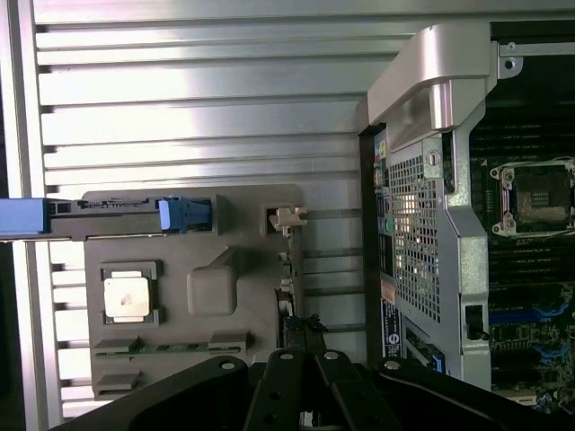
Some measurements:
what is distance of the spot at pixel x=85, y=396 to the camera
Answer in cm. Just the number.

36.3

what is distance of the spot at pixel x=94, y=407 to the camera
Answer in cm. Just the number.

36.5

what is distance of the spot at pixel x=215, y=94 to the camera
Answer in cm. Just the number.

35.7

